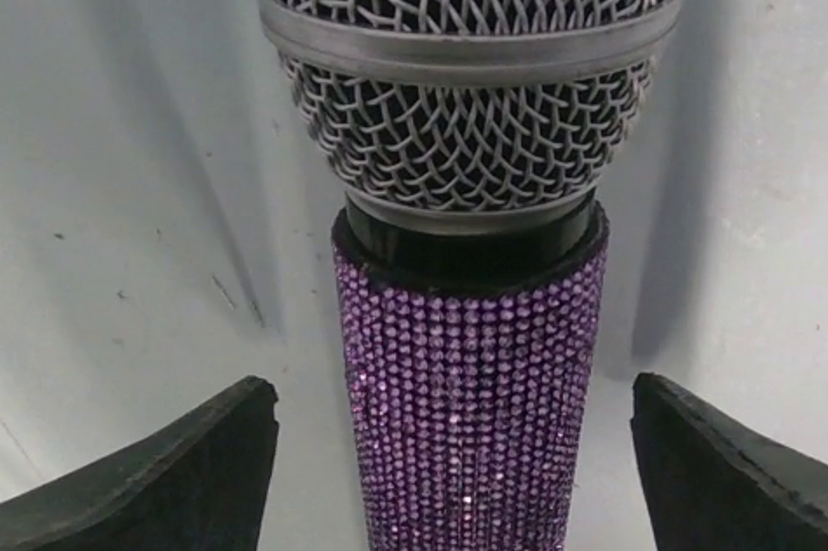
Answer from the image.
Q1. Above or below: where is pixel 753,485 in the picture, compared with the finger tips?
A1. below

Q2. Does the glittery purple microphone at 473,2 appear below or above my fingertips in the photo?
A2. above

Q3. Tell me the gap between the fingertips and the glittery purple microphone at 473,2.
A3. roughly 3.5 inches

